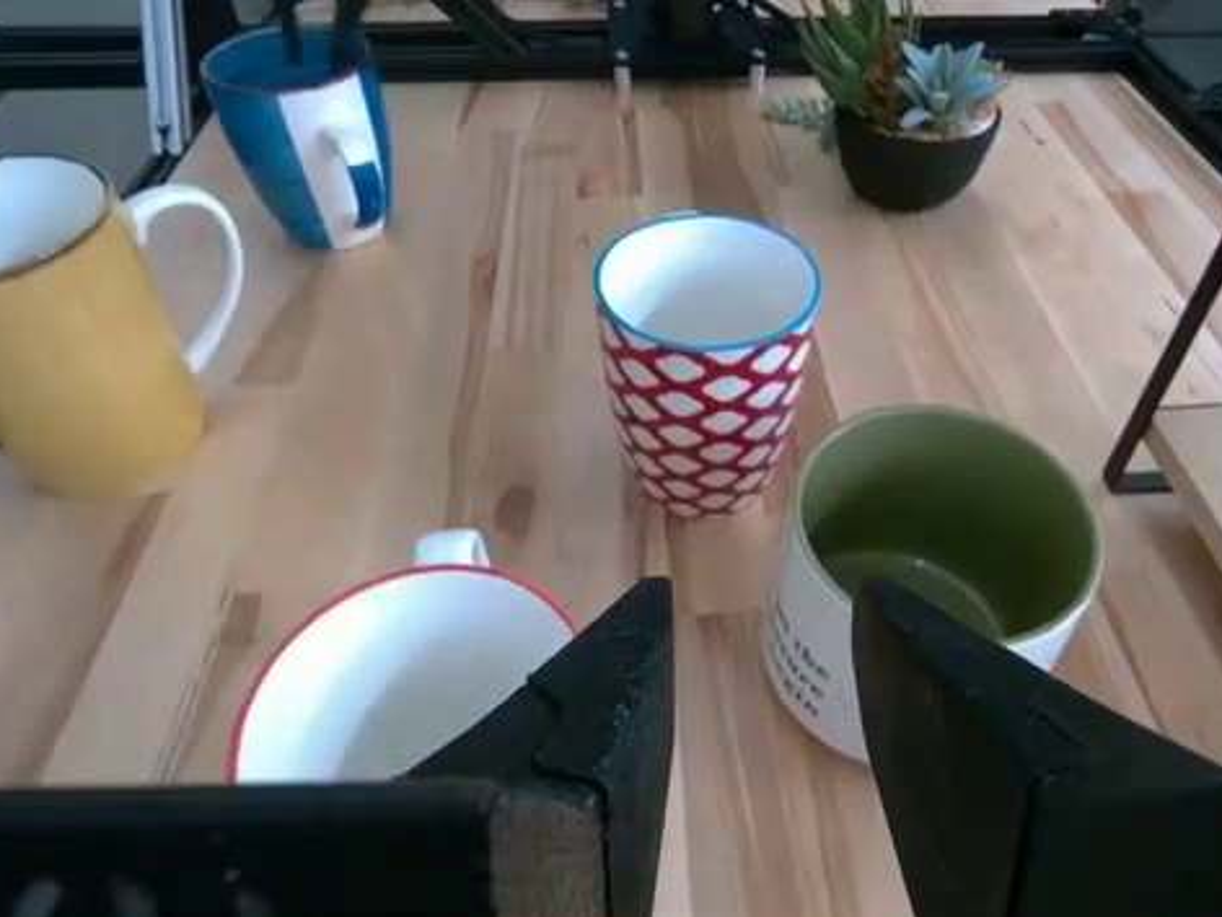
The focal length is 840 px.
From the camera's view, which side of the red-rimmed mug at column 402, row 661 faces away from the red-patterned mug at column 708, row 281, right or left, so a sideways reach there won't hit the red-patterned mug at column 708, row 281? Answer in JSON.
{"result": "left"}
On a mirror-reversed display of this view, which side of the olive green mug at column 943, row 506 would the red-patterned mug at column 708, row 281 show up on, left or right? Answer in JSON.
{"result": "right"}
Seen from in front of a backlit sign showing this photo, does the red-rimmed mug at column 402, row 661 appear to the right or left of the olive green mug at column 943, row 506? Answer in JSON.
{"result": "left"}
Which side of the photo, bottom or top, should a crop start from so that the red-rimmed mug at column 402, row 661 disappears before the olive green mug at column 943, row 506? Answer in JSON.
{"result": "bottom"}
